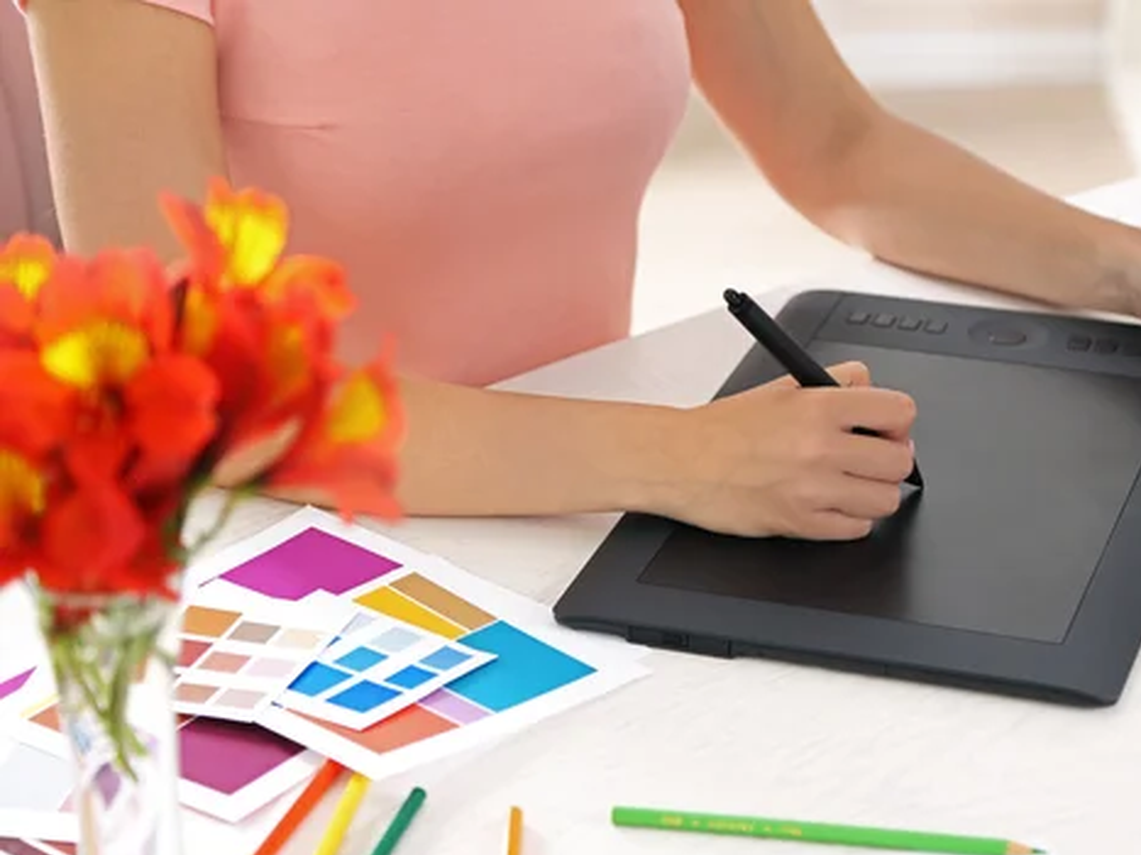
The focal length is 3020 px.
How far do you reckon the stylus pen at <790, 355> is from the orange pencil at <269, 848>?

My estimate is 37 cm.

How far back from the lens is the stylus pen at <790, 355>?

Looks like 143 cm.

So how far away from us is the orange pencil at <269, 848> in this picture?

It's about 120 cm away.

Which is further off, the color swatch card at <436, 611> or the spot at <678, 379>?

It's the spot at <678, 379>.

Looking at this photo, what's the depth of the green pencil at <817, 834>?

About 120 cm.

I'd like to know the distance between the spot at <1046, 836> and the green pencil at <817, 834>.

Approximately 9 cm.

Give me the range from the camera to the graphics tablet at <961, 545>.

About 137 cm from the camera.

